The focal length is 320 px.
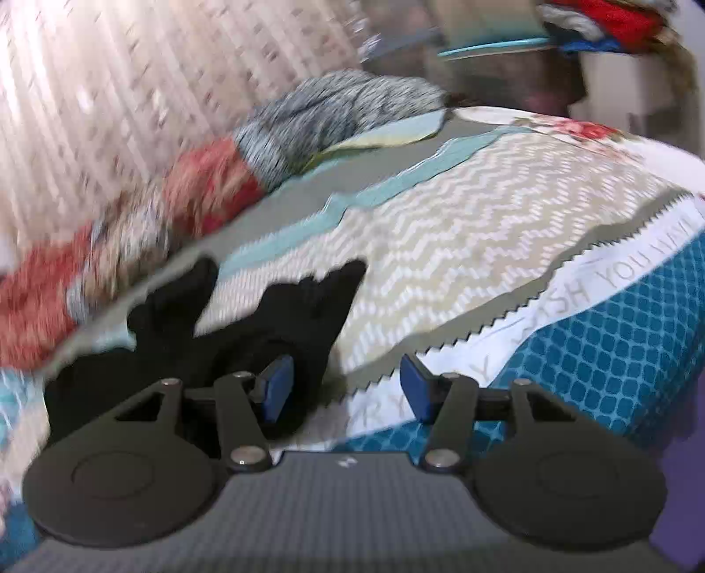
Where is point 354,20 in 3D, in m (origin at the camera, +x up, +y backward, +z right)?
(1.086, -1.051, 0.038)

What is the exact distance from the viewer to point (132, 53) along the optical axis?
0.863 meters

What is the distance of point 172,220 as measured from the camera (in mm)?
661

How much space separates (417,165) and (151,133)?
1.157 meters

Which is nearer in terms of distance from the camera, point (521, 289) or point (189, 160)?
point (521, 289)

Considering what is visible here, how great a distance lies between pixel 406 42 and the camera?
81.5 centimetres

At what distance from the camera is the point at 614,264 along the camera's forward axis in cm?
16.8

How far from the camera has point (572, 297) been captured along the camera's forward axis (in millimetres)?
171

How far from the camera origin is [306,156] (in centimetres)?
70.8

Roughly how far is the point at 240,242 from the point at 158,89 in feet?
3.284

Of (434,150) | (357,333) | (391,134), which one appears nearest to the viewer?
(357,333)

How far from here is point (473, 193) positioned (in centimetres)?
32.1

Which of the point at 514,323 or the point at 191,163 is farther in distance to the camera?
the point at 191,163

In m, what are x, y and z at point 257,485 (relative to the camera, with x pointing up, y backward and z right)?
(-0.035, -0.047, -0.015)

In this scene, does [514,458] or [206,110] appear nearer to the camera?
[514,458]

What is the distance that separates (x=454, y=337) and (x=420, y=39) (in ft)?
3.036

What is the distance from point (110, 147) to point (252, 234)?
1062mm

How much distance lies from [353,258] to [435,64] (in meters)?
0.740

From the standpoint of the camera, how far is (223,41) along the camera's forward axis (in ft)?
3.179

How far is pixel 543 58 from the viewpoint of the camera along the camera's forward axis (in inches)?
16.49

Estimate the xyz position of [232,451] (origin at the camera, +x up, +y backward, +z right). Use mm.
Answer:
(-34, -56, -22)

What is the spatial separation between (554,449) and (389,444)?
124 mm

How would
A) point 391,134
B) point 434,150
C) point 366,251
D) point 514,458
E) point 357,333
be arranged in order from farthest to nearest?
point 391,134 → point 434,150 → point 366,251 → point 357,333 → point 514,458
